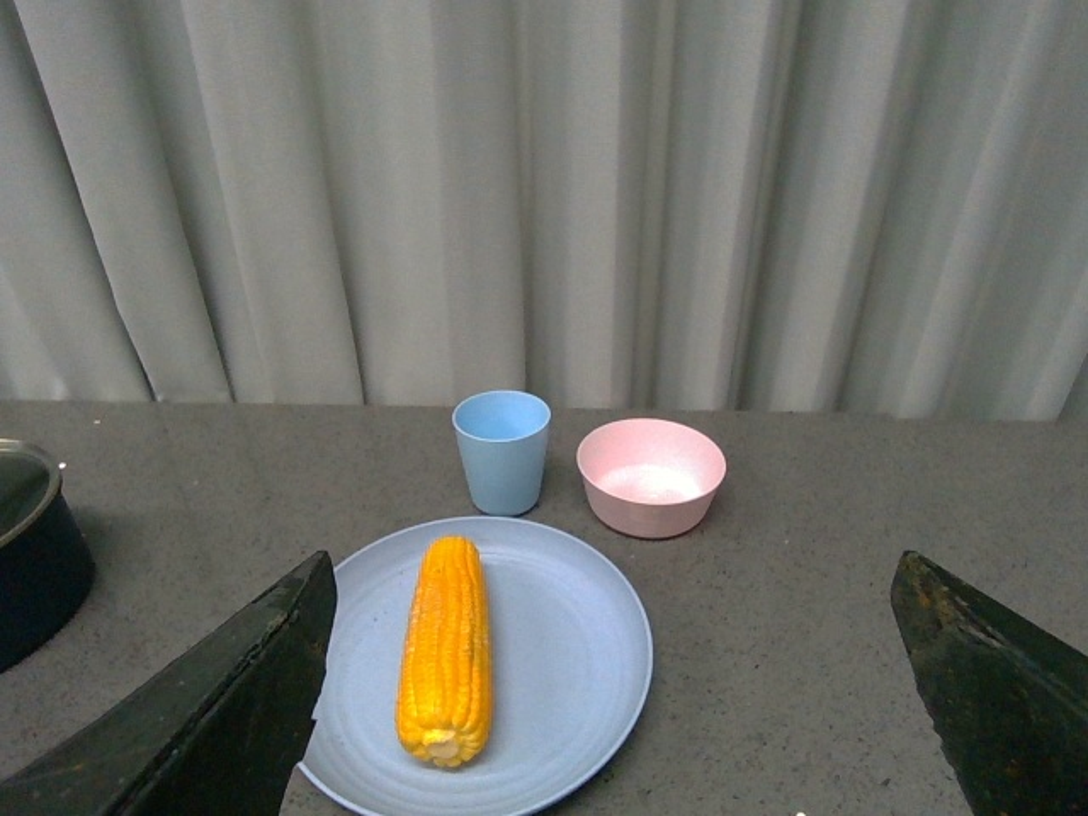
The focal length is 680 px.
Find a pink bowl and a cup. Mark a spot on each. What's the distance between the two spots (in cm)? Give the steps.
Pink bowl: at (651, 471), depth ≈ 59.4 cm
Cup: at (500, 425), depth ≈ 57.0 cm
Difference in the image plane ≈ 13.7 cm
Depth difference = 59.4 - 57.0 = 2.4 cm
Distance = sqrt(difference in the image plane^2 + depth difference^2) = sqrt(13.7^2 + 2.4^2) = 13.9 cm
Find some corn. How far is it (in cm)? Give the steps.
Pixel: (444, 696)
Edges: (405, 647), (490, 655)
Span in the image = sqrt((490 - 405)^2 + (655 - 647)^2) = 85 px
True span ≈ 4.8 cm
Depth = focal length * true span / span in the image = 680 * 4.8 / 85 = 38.4 cm
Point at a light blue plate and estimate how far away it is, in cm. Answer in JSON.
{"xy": [572, 645], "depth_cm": 43.3}
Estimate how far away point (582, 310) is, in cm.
66.4
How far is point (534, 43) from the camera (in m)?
0.559
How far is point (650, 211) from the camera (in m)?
0.634
